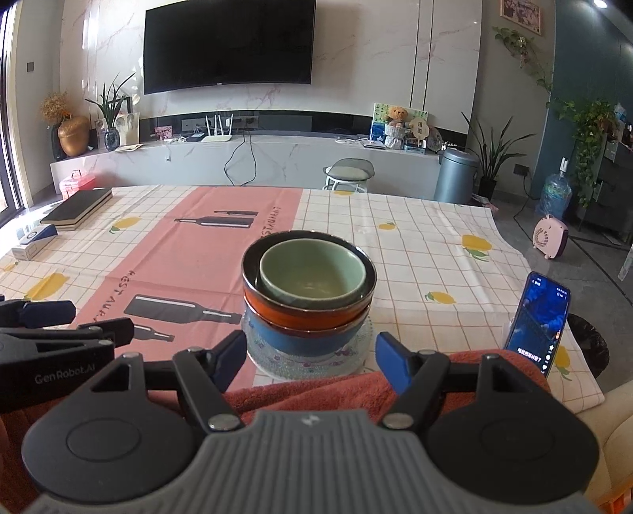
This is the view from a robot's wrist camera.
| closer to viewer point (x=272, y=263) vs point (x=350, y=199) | Point (x=272, y=263). |
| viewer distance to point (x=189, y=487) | 0.035 metres. |
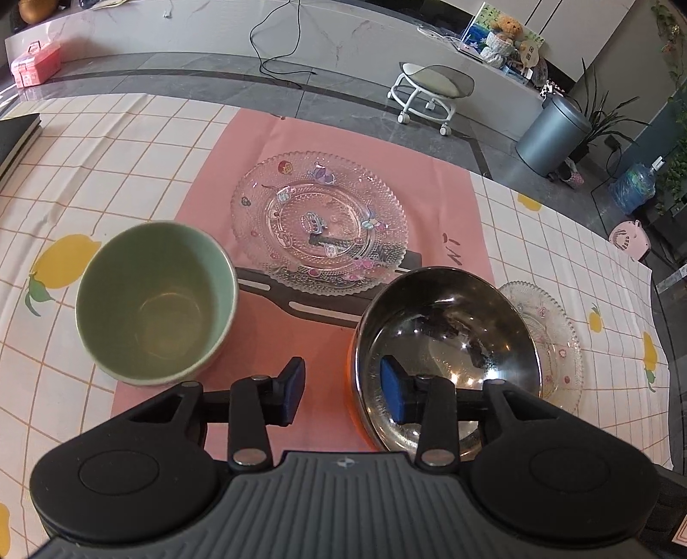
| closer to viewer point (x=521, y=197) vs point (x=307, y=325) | Point (x=307, y=325). |
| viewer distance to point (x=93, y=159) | 0.231 metres. |
